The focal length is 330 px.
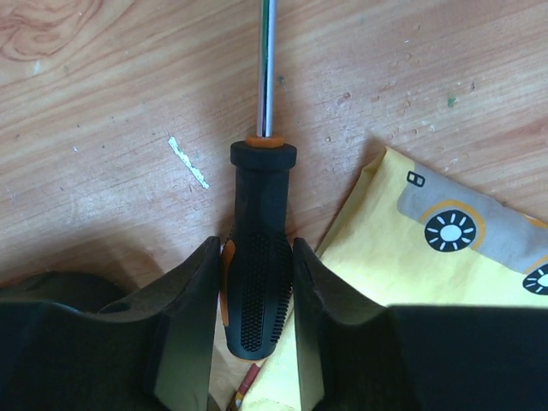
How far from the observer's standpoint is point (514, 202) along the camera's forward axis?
14.4 cm

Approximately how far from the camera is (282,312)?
0.449 ft

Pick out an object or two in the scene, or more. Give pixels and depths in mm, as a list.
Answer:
- screwdriver (261, 197): 120 mm

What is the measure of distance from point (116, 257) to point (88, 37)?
9.5 centimetres

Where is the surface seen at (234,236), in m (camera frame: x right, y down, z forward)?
(-0.014, 0.013, 0.129)

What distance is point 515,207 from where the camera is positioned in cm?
14.5

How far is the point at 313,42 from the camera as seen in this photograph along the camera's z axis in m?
0.122

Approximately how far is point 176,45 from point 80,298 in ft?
0.349

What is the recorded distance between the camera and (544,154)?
0.136 m

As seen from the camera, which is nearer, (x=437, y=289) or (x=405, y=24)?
(x=405, y=24)

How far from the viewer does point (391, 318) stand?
0.109 feet

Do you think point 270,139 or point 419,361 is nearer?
point 419,361

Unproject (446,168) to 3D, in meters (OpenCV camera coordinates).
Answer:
(0.074, -0.015, 0.139)

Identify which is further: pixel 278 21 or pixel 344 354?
pixel 278 21

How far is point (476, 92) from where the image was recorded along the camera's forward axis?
0.419 feet

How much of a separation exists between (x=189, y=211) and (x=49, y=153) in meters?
0.063

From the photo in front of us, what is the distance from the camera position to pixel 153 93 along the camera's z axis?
130 mm

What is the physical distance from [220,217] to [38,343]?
0.389 feet
